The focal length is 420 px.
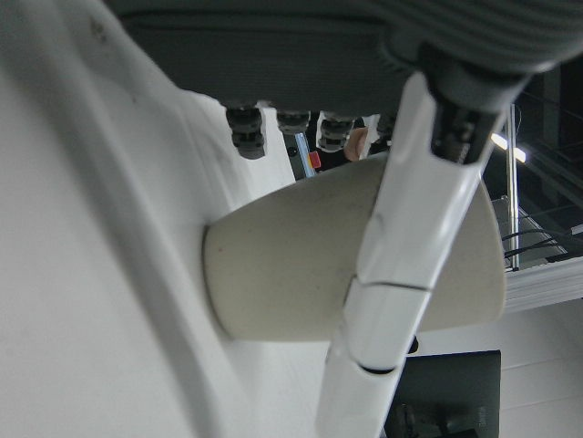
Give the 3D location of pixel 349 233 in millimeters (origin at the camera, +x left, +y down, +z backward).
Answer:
(-19, 5, -144)

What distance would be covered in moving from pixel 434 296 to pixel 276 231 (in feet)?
0.19

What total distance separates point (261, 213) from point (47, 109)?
0.08 meters

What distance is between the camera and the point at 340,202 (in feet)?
0.49

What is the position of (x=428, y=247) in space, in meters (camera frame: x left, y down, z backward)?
(-0.027, 0.006, -0.084)

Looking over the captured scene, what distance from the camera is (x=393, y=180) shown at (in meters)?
0.08

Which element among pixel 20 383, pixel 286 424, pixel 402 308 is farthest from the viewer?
pixel 286 424

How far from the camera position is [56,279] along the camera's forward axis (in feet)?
0.28

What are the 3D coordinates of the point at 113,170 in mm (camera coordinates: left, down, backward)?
(50, -13, -118)

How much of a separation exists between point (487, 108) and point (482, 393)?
1204 millimetres

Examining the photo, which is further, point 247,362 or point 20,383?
point 247,362

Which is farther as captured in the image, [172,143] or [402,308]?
[172,143]

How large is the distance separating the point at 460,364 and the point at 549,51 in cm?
111.6

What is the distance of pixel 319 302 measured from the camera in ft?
0.49

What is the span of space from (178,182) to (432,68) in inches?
4.60

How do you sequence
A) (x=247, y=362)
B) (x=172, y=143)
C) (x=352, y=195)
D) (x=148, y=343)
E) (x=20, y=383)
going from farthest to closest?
1. (x=247, y=362)
2. (x=172, y=143)
3. (x=352, y=195)
4. (x=148, y=343)
5. (x=20, y=383)

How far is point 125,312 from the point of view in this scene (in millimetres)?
107

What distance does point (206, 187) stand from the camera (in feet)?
0.65

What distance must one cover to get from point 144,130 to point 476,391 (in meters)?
1.17

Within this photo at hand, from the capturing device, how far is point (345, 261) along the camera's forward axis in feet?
0.47

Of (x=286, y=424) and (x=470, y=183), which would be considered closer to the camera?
(x=470, y=183)

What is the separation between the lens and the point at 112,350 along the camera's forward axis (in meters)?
0.10

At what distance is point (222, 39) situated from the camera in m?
0.08
